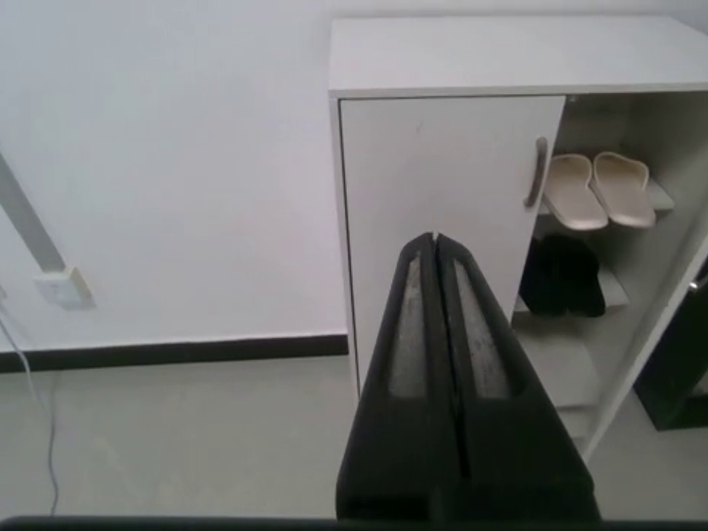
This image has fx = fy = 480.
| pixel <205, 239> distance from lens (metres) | 1.118 |
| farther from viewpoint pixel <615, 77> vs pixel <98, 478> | pixel <98, 478> |
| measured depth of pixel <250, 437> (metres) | 1.218 |
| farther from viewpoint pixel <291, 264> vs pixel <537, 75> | pixel <291, 264> |
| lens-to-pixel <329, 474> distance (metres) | 1.144 |
